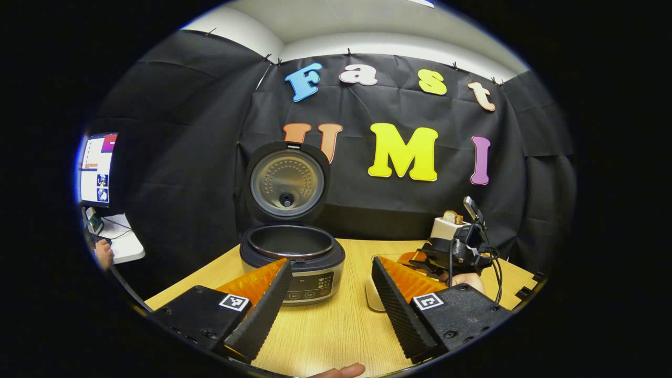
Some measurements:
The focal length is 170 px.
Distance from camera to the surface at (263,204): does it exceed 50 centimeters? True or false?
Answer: False.
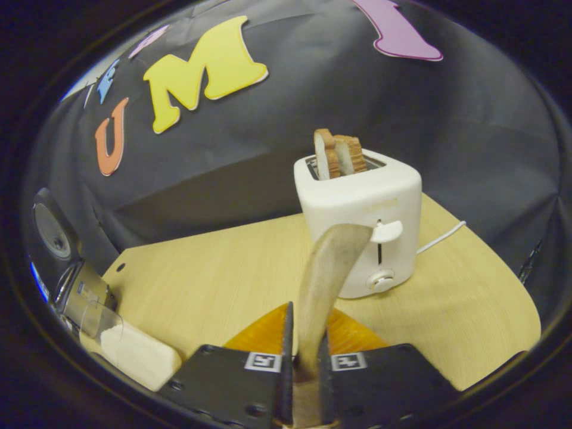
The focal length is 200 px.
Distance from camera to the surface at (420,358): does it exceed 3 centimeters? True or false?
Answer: True.
